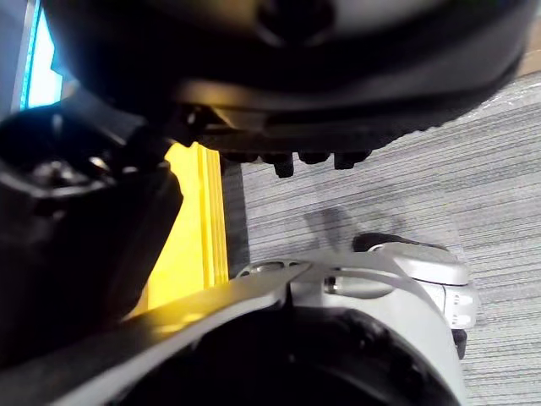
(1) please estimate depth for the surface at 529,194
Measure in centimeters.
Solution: roughly 48.7 centimeters
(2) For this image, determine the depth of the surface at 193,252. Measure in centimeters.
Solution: roughly 50.1 centimeters
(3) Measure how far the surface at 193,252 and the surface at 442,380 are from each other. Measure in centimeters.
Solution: roughly 47.1 centimeters
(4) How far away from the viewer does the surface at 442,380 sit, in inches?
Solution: roughly 3.2 inches
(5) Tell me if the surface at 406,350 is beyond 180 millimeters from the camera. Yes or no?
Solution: no
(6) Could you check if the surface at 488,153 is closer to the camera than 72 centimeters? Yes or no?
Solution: yes
